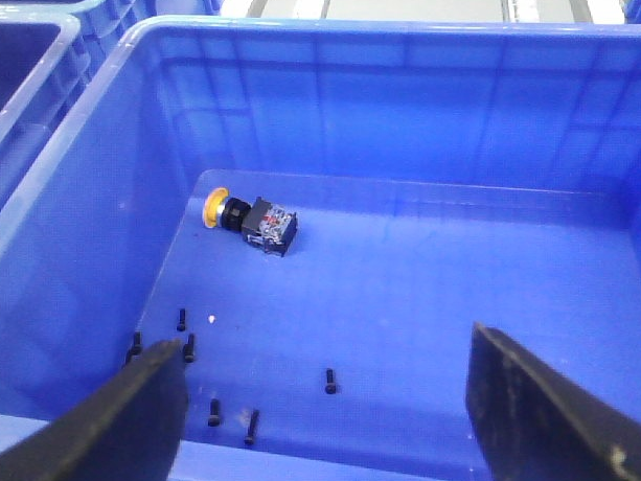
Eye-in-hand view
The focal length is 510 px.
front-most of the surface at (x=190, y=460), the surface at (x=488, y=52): The surface at (x=190, y=460).
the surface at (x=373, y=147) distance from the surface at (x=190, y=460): 330 millimeters.
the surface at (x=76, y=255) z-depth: 335 millimeters.
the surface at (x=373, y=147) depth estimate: 467 millimeters.
